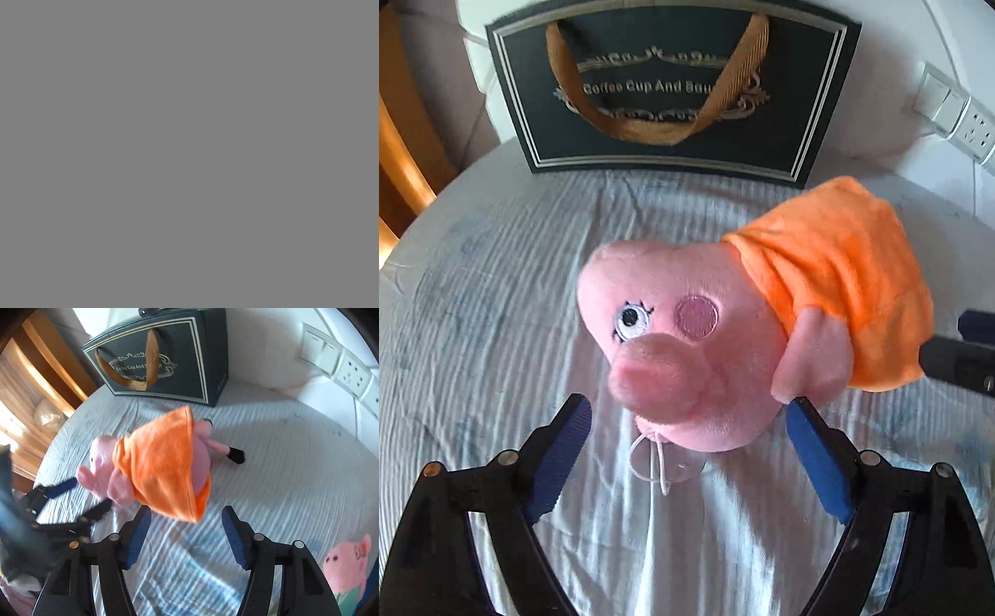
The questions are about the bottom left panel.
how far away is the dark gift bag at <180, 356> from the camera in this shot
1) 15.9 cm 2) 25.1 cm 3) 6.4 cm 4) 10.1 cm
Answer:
1
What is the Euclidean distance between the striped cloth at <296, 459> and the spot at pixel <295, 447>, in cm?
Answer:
2.5 cm
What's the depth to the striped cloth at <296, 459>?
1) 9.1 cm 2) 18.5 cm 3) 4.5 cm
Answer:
2
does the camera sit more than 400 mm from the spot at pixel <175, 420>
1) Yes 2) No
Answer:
2
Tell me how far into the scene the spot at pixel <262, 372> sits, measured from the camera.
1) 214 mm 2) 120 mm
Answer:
1
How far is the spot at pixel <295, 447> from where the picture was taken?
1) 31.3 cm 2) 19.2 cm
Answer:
2
